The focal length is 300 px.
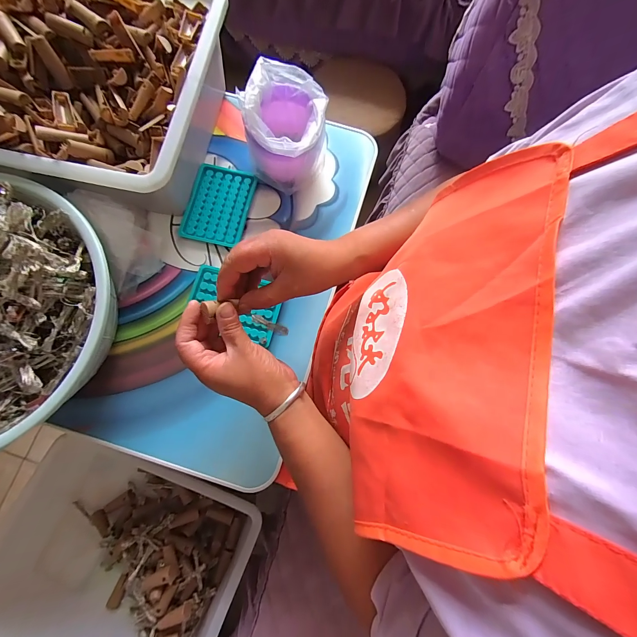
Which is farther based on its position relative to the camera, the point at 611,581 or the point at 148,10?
the point at 148,10

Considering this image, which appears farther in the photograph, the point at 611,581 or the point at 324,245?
the point at 324,245

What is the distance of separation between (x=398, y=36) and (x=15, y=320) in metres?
0.976

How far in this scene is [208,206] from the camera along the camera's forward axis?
0.470 metres

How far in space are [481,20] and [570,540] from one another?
1.805 feet

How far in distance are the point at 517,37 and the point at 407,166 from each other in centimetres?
25.5

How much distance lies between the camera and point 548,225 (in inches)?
6.81

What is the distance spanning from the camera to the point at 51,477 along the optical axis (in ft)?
1.872

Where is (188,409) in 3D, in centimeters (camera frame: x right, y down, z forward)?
(-18.4, 12.9, 41.9)

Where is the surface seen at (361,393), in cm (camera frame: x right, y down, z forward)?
(3.3, 5.7, 22.7)

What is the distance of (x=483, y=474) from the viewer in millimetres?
143

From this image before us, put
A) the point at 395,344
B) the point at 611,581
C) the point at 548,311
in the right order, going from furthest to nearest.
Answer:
the point at 395,344 > the point at 548,311 > the point at 611,581

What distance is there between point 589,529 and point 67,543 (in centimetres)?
77.2

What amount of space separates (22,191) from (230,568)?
0.644 m

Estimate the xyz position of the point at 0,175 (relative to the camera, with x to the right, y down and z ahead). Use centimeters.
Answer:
(-37.4, -16.9, 34.9)

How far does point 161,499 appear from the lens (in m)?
0.563

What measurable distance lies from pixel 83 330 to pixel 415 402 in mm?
373

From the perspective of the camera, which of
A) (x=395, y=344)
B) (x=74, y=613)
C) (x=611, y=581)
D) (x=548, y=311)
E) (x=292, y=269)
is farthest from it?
(x=74, y=613)

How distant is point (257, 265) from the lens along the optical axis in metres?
0.285

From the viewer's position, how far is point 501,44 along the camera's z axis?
37.5cm

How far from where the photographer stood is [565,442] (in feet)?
0.432

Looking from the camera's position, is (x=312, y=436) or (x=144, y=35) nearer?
(x=312, y=436)

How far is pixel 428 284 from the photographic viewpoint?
8.55 inches
